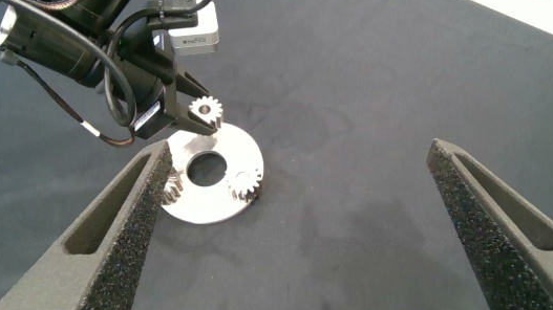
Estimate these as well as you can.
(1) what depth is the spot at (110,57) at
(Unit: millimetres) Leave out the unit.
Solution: 265
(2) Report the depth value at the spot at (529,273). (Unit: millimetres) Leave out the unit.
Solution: 75
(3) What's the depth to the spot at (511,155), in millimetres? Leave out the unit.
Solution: 436
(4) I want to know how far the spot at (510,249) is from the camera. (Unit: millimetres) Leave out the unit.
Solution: 81
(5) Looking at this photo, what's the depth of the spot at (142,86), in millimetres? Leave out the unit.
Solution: 299
